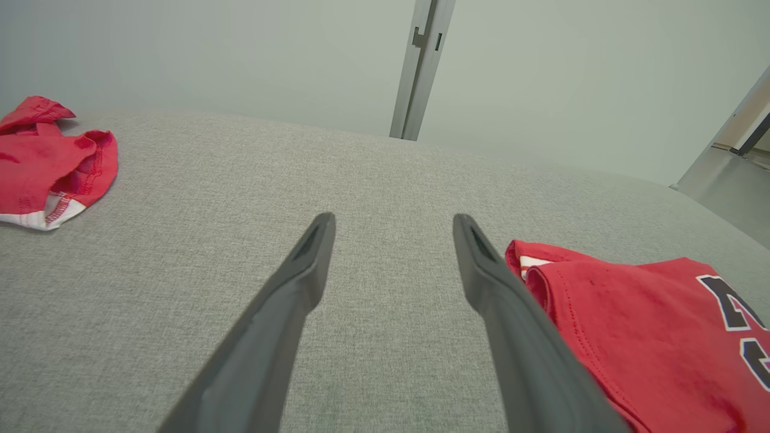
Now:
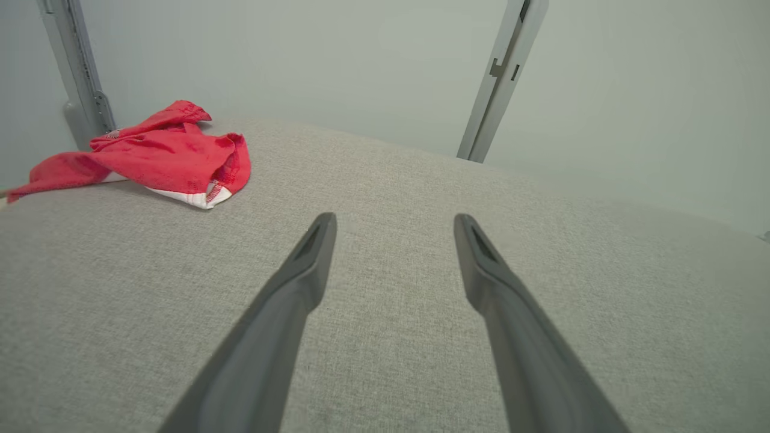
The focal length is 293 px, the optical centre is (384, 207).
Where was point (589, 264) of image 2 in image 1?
[509, 237]
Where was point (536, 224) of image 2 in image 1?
[457, 200]
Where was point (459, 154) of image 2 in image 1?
[392, 132]
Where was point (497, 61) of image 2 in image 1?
[418, 30]
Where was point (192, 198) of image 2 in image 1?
[27, 219]
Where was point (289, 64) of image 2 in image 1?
[187, 43]
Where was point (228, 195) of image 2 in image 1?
[81, 208]
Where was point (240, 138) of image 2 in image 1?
[108, 136]
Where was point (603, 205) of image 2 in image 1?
[526, 173]
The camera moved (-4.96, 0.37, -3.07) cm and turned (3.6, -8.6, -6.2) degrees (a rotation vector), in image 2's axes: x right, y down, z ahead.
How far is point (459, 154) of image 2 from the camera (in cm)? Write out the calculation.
Same point in image 1: (392, 132)
Lens distortion: small
Without the rotation = (392, 132) rotated by (-3.6, 8.6, 6.2) degrees = (443, 154)
Disparity in x = 443 - 459 = -16 px
Pixels from centre = 443 - 384 = 59 px
Depth = (focal length * move right - pixels from centre * move ahead) / disparity = (293 * (-4.96) - 59 * (-3.07)) / (-16) = (-1453.28 - (-181.13)) / (-16) = -1272.15 / (-16) = 79.5 cm
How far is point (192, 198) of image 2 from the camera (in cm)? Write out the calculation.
Same point in image 1: (27, 219)
Lens distortion: too large to triangulate
Depth by eye ≈ 25.4 cm
